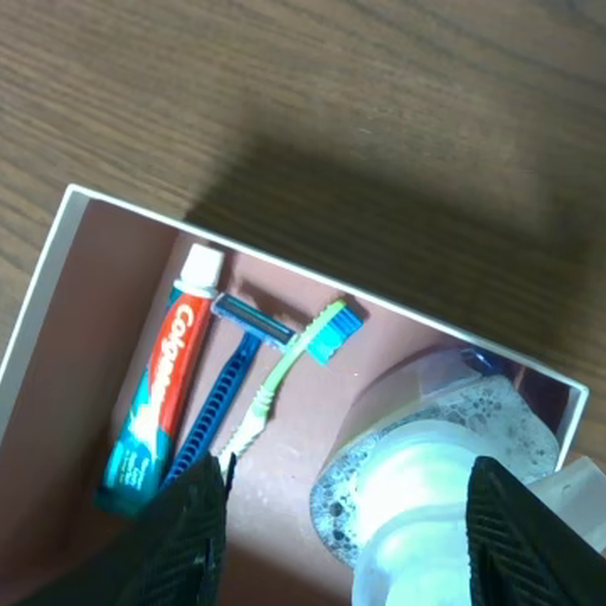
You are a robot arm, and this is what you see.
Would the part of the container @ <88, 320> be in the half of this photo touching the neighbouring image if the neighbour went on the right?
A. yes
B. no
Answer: B. no
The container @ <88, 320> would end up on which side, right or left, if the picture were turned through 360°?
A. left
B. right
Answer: A. left
